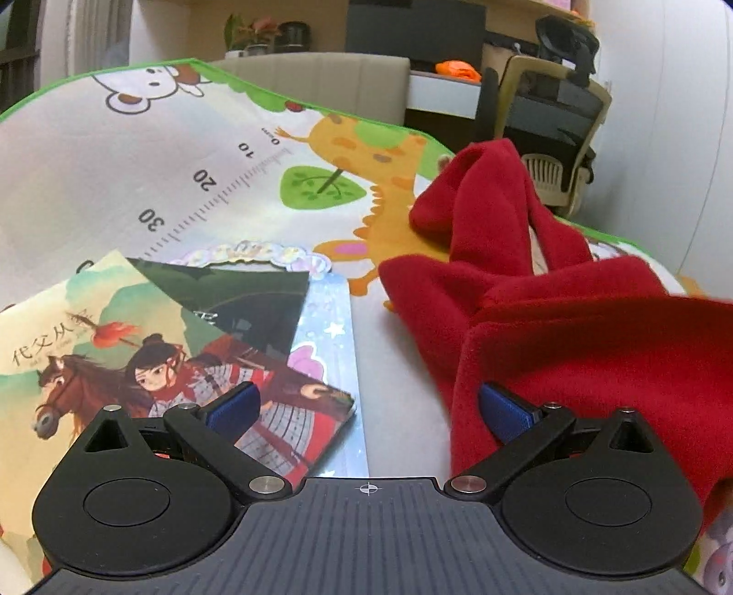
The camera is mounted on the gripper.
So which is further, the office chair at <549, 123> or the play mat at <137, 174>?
office chair

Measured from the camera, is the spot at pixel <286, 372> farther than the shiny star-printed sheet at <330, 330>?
No.

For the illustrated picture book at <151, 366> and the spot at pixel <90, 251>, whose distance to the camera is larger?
spot at pixel <90, 251>

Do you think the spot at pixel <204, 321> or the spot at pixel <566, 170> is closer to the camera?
spot at pixel <204, 321>

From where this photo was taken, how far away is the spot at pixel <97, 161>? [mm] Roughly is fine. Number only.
274

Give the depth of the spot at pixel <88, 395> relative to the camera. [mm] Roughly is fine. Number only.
152

